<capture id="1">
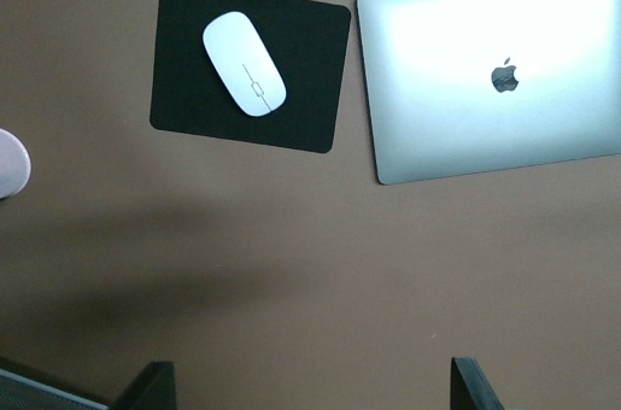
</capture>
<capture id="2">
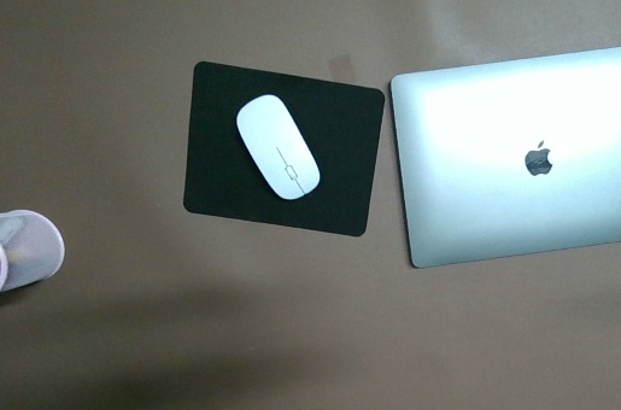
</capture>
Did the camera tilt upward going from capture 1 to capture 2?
yes
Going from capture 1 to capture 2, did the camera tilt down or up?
up
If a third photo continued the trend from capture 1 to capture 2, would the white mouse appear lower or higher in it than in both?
lower
